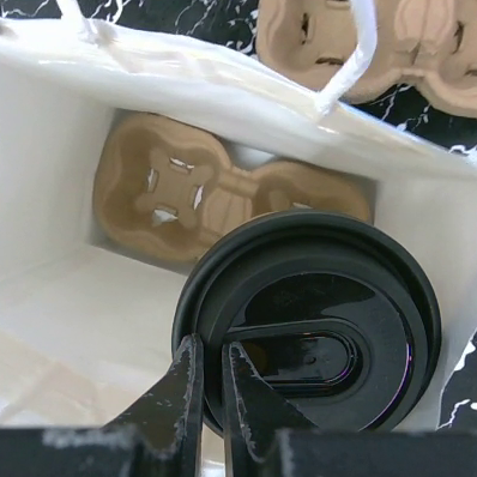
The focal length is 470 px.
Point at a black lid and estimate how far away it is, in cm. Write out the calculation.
Pixel: (330, 306)
Edges: (175, 319), (439, 319)
Size in pixels = 439 - 175 = 264 px
True size ≈ 8.5 cm
Depth = focal length * true size / size in pixels = 470 * 8.5 / 264 = 15.1 cm
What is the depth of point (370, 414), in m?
0.150
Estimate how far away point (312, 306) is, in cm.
14.4
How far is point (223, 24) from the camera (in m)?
0.381
